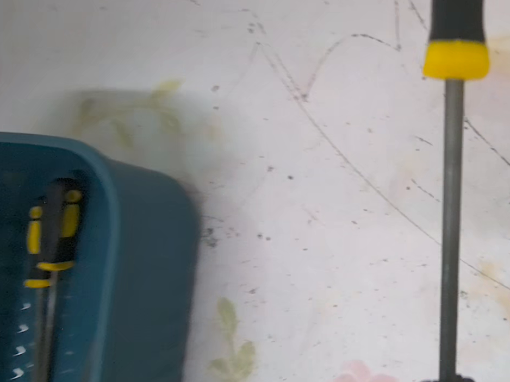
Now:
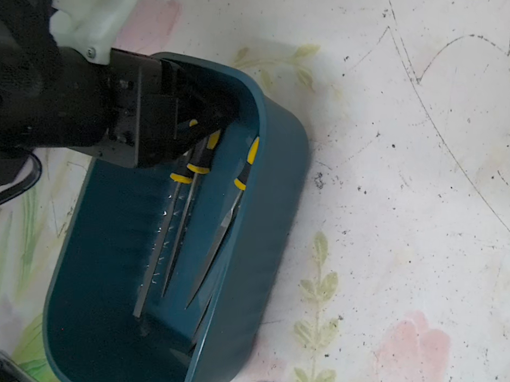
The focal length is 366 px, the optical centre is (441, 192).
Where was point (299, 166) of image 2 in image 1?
[179, 228]
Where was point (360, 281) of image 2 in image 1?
[282, 343]
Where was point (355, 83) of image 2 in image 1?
[231, 115]
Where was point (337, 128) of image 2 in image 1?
[220, 172]
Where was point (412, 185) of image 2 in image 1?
[320, 218]
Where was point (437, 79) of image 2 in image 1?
[326, 91]
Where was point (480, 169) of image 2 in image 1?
[392, 182]
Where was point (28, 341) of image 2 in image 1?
out of view
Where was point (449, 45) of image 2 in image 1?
[331, 51]
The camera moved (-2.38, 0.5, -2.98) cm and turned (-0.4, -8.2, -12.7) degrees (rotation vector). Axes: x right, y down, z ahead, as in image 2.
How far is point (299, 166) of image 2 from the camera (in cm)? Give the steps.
In image 1: (179, 228)
Lens distortion: small
Without the rotation = (179, 228) rotated by (0.4, 8.2, 12.7) degrees = (250, 174)
Shift in x = 250 - 299 = -49 px
Pixels from centre = 250 - 441 = -191 px
Depth = (focal length * move right - pixels from centre * move ahead) / shift = (366 * (-2.38) - (-191) * (-2.98)) / (-49) = (-871.08 - 569.18) / (-49) = -1440.26 / (-49) = 29.4 cm
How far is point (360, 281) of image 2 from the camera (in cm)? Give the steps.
In image 1: (282, 343)
Lens distortion: small, but non-square pixels can throw off triangulation
Depth by eye ~ 28.4 cm
